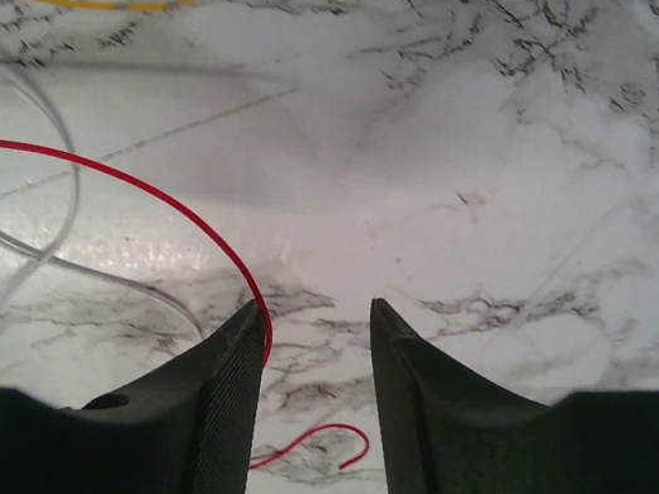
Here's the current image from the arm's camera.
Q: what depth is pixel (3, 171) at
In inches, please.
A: 6in
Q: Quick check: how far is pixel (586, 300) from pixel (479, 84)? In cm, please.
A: 13cm
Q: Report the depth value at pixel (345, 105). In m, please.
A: 0.16m
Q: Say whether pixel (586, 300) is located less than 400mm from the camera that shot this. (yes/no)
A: yes
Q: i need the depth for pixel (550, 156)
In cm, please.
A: 20cm
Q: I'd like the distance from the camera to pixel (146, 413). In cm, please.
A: 6cm
